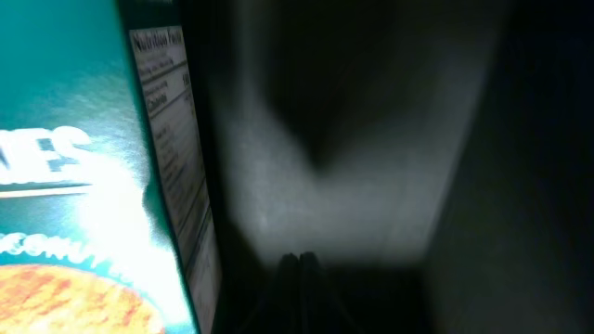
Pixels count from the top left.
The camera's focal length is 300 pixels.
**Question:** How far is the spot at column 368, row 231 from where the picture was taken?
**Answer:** 13.6 cm from the camera.

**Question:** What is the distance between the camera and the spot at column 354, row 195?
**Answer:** It's 12.7 cm away.

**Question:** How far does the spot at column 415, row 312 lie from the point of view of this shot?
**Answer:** Maybe 14.6 cm.

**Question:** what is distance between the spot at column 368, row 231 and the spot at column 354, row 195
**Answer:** The distance is about 2.1 cm.

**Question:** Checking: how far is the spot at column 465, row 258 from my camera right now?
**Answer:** About 11.3 cm.

